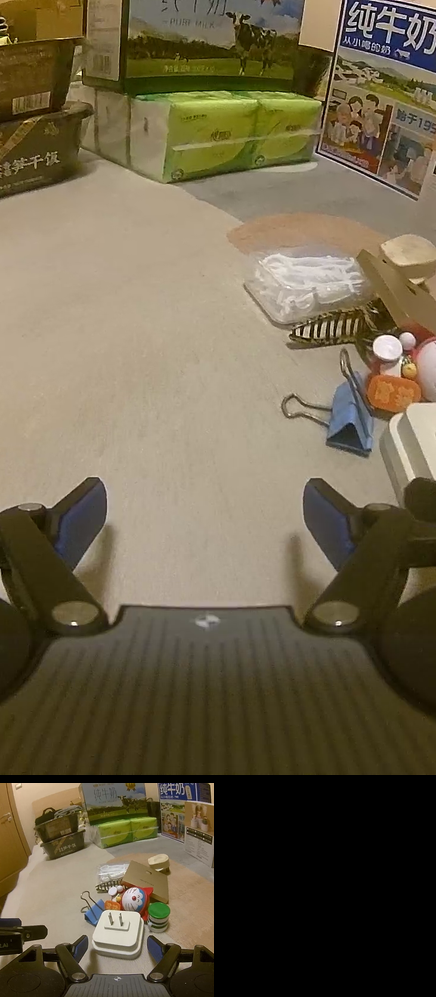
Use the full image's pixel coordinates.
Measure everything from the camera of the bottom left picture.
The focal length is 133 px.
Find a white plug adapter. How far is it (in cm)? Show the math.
Position in the image: (117, 935)
Opposite edges: (94, 931), (143, 937)
Size in pixels = √((143 − 94)² + (937 − 931)²) = 49 px
True size ≈ 6.2 cm
Distance = focal length × true size ÷ size in pixels = 133 × 6.2 ÷ 49 = 16.8 cm
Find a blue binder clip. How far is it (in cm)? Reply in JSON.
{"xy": [94, 913], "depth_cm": 20.3}
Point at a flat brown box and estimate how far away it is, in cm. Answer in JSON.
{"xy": [146, 881], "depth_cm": 23.2}
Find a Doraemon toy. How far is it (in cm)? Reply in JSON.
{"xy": [134, 899], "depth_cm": 18.0}
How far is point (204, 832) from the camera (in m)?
0.260
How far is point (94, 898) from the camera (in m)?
0.256
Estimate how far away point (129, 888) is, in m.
0.201
